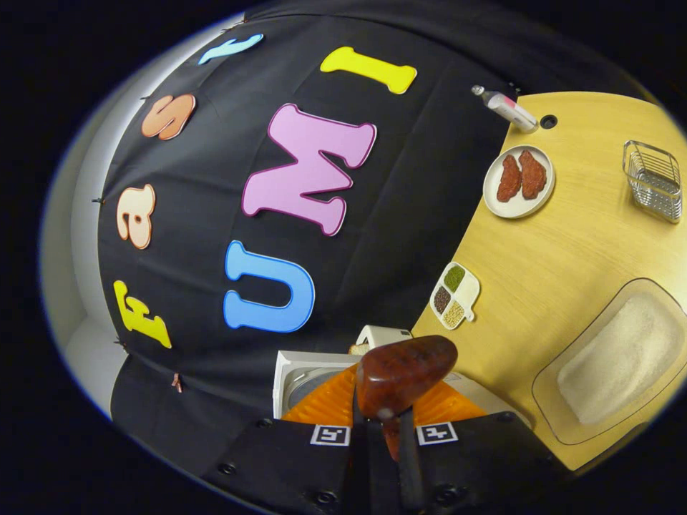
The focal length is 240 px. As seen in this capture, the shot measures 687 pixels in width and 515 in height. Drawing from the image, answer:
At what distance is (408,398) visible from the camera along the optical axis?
0.219 feet

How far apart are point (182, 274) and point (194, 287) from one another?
2.63 inches

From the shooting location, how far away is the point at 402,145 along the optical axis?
56.1 cm

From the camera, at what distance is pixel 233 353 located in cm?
72.9

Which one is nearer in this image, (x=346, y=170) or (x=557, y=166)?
(x=557, y=166)

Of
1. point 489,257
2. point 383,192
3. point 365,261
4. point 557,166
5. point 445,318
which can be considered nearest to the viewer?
point 557,166

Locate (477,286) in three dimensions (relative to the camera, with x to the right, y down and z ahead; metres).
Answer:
(0.310, 0.076, 0.465)

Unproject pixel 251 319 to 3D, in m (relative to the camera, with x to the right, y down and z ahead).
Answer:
(-0.315, 0.229, 0.703)

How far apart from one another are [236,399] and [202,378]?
7.40 inches

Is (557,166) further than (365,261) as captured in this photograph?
No

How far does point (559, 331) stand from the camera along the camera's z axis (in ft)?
0.764

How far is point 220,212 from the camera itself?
0.586 meters

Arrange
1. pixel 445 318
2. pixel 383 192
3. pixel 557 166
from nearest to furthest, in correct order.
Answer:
pixel 557 166
pixel 445 318
pixel 383 192

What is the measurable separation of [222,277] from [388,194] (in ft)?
1.883

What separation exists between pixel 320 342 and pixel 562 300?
2.367 feet

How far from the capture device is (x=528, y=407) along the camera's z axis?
217 mm

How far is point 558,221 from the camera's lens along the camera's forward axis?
284mm

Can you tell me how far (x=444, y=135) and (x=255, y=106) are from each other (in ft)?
1.868

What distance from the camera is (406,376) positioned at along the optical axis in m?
0.065

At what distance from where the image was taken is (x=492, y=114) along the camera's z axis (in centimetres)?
52.4

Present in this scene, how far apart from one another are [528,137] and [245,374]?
128.6cm

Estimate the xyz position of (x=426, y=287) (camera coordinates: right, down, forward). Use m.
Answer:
(0.270, 0.111, 0.714)

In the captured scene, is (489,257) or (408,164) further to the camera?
(408,164)
